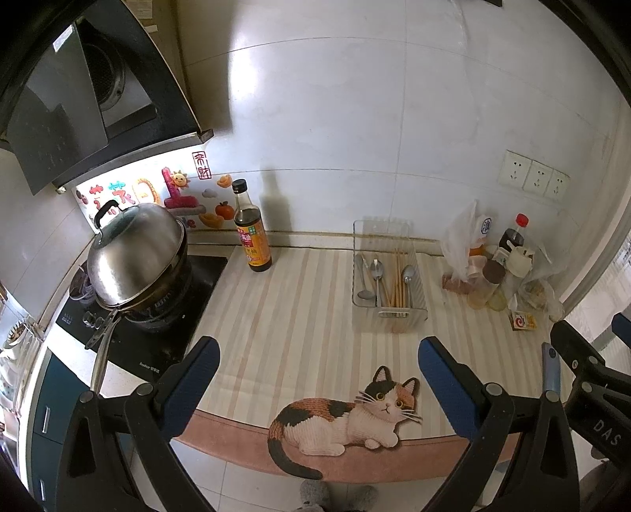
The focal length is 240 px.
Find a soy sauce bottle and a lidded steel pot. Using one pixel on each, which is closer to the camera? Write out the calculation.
Soy sauce bottle: at (251, 236), depth ≈ 52.5 cm
Lidded steel pot: at (136, 260), depth ≈ 38.7 cm
Depths: 38.7 < 52.5
Answer: lidded steel pot
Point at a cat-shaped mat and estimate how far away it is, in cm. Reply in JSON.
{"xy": [347, 422], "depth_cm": 35.8}
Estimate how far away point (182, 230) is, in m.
0.502
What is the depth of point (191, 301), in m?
0.548
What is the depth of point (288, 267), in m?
0.614
